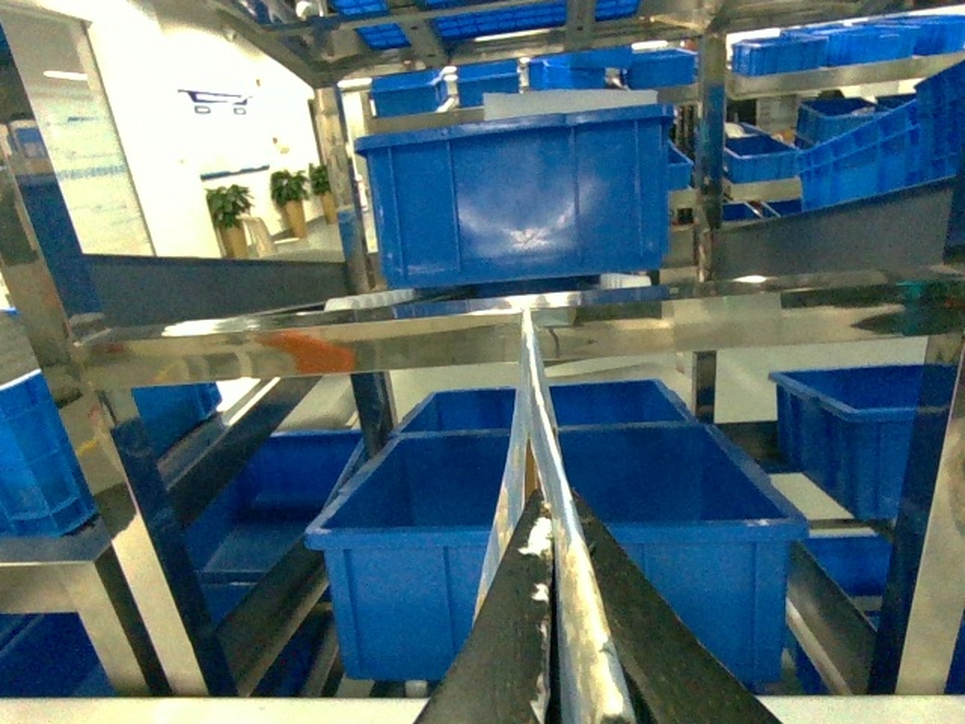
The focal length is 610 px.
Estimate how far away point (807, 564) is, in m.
0.69
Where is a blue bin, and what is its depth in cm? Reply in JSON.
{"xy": [540, 196], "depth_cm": 66.7}
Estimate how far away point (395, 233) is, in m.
0.69
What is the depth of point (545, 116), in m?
0.64
